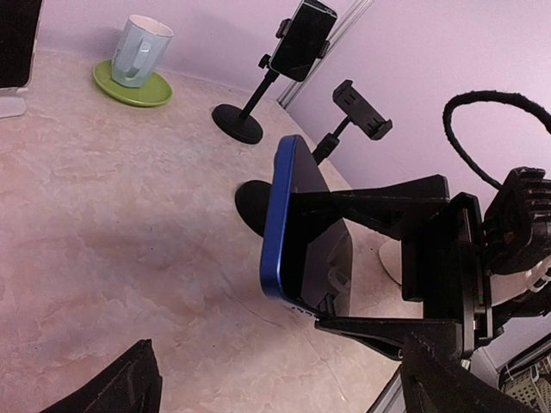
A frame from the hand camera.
Tell me the distance from the camera to the point at column 83, row 53.
(A) 45cm
(B) 24cm
(C) 156cm
(D) 84cm

(A) 45cm

Depth-wise, how much farther is the point at column 238, row 180 than the point at column 204, row 219?
(A) 10cm
(B) 3cm
(C) 21cm
(D) 5cm

(A) 10cm

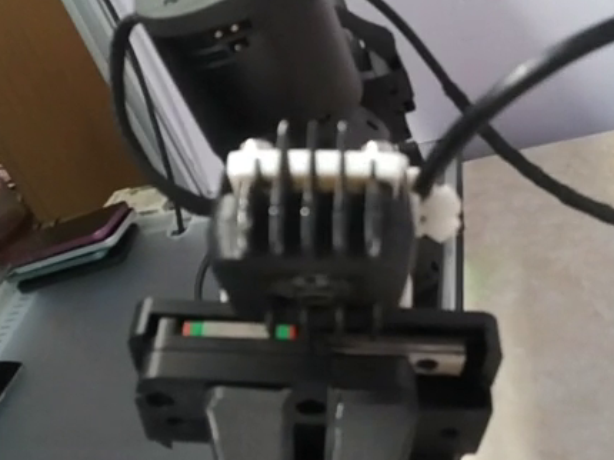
Tell me the distance from the camera to the point at column 516, row 342.
(A) 90cm
(B) 48cm

(B) 48cm

Depth-wise, how much farther is the point at column 601, row 56 than the point at column 331, row 255?
(A) 87cm
(B) 53cm

(B) 53cm

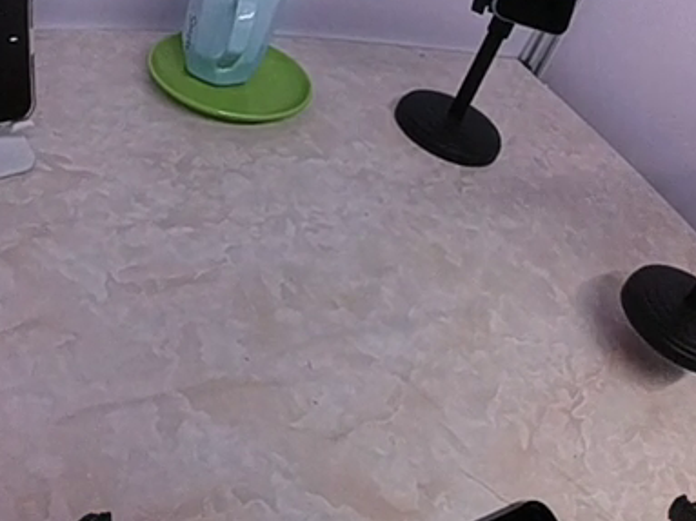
Tell me the distance from the camera to the point at column 340, row 345.
(A) 39cm
(B) 19cm

(A) 39cm

Depth-wise, how much farther is the point at column 658, row 126 than the point at column 587, row 396?
(A) 36cm
(B) 20cm

(A) 36cm

